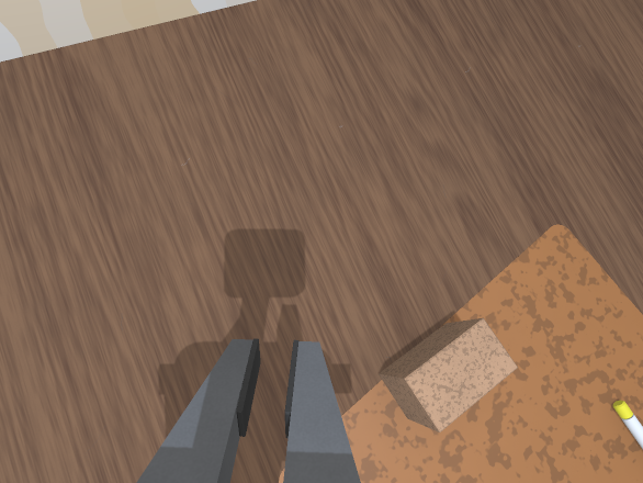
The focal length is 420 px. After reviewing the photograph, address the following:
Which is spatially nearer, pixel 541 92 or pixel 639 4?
pixel 541 92

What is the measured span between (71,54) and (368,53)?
0.770 ft

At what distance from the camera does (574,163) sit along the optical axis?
36.7 centimetres

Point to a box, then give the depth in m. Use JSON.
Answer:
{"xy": [448, 372], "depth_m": 0.248}

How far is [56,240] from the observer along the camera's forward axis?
0.928 ft

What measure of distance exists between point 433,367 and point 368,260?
9.5 centimetres

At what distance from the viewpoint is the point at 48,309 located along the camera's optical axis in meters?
0.272

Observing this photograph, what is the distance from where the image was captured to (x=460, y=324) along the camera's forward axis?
0.281m

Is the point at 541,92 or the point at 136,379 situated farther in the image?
the point at 541,92

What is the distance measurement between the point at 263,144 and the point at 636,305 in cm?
32.7

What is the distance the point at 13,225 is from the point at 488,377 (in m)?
0.321

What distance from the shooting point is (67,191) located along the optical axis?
292mm

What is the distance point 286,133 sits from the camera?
0.330 metres

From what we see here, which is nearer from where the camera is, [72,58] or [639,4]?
[72,58]

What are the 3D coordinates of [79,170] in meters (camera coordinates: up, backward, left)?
(0.050, -0.297, 0.171)

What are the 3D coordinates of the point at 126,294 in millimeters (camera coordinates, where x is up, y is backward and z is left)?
(-36, -281, 131)

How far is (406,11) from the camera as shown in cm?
37.9

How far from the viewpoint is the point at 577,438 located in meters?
0.306
